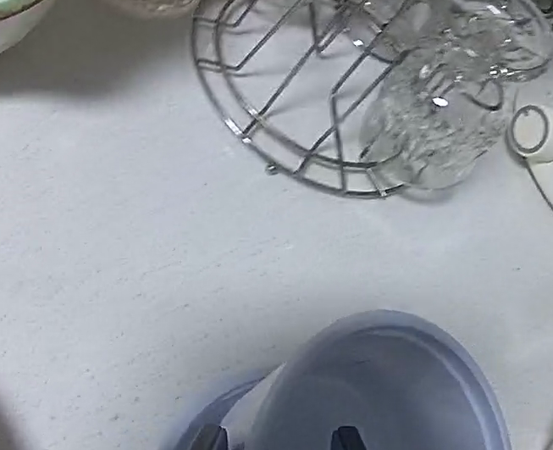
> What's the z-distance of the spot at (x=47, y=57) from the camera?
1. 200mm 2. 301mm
2.
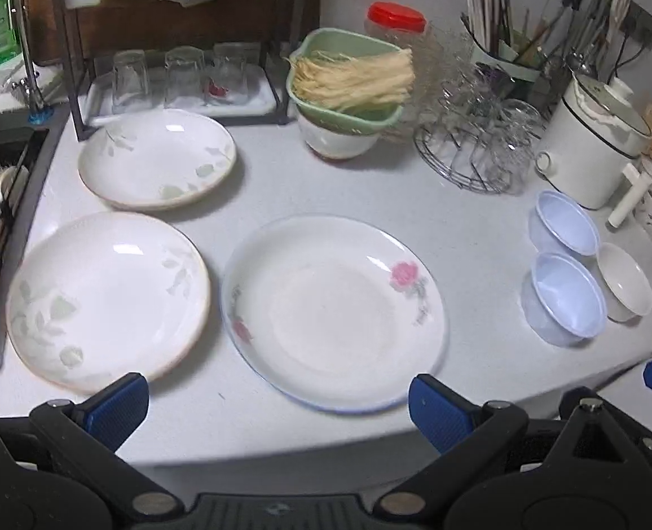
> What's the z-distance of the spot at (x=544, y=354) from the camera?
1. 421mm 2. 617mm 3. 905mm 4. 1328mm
1.
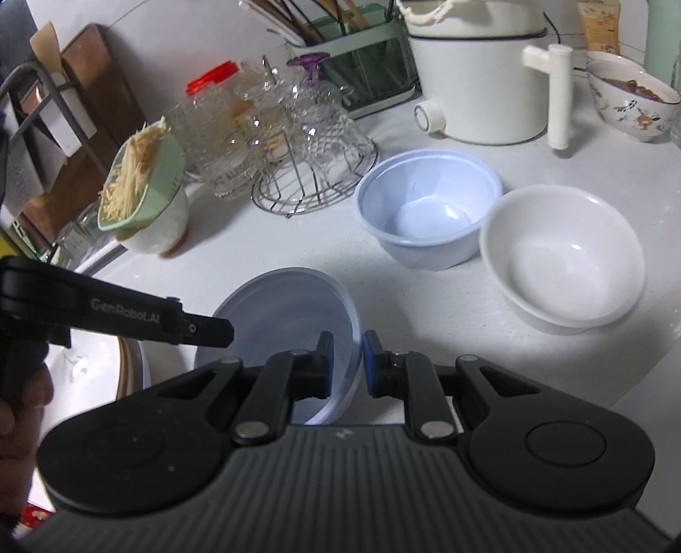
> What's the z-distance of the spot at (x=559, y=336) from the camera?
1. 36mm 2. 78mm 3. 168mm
3.
